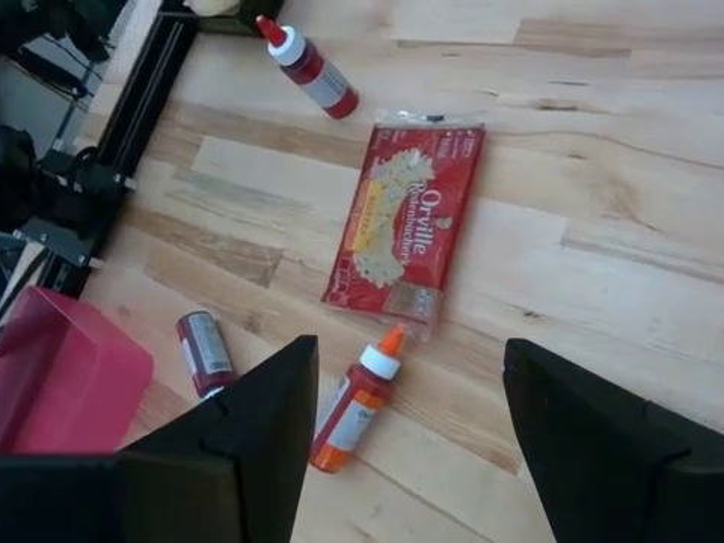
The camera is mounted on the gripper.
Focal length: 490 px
The red popcorn bag located at (403,225) is at a depth of 38.7 cm.
The spot at pixel (88,157) is at a depth of 62.1 cm.
The spot at pixel (623,46) sits 35.2 cm from the camera.
Checking the spot at pixel (157,261) against the spot at pixel (116,52), the farther from the camera turns out to be the spot at pixel (116,52).
